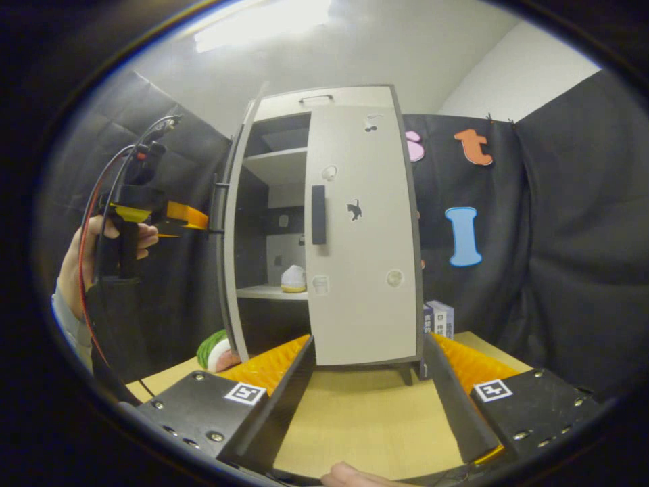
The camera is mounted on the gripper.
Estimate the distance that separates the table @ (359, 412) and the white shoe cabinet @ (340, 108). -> 96.6cm.
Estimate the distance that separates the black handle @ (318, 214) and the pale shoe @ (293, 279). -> 20.4cm.
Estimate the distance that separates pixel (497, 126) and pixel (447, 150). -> 47.4cm.
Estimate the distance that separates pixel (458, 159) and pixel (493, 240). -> 51.6cm.
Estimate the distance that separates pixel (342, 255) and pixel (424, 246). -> 58.4cm.
